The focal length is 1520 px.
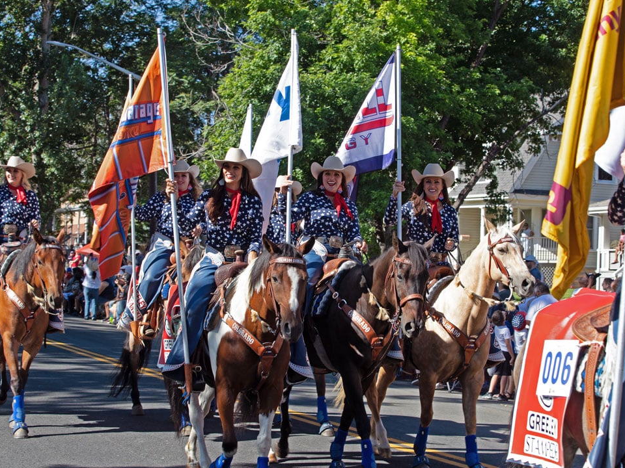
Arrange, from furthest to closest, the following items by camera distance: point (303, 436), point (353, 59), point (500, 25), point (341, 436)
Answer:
point (500, 25), point (353, 59), point (303, 436), point (341, 436)

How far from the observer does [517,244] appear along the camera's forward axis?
51.4ft

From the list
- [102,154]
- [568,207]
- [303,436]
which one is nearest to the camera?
[568,207]

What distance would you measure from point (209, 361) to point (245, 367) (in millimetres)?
1109

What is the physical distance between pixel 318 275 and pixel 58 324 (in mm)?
4175

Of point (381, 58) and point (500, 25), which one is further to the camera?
point (500, 25)

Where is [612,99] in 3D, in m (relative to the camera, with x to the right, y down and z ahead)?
(1.71, -0.77, 8.62)

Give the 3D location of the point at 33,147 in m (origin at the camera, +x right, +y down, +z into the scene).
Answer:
(-11.14, -3.47, 60.64)

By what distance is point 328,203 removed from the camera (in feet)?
58.9

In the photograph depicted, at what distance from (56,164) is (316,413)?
41746 millimetres

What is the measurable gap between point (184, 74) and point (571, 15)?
19.3 meters

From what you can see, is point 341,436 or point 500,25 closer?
point 341,436

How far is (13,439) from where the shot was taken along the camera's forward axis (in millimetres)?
16251

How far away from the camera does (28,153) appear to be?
60959mm

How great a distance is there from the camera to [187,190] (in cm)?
2194

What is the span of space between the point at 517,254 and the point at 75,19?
168 feet

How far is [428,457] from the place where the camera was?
1608 centimetres

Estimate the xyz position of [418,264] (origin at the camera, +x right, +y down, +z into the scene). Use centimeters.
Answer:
(99, 29, 1408)

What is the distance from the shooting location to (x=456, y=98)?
1626 inches

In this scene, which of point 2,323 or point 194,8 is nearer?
point 2,323

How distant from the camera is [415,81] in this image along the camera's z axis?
40038 millimetres

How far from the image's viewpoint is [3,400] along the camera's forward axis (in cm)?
1978

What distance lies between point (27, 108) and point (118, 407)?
1668 inches
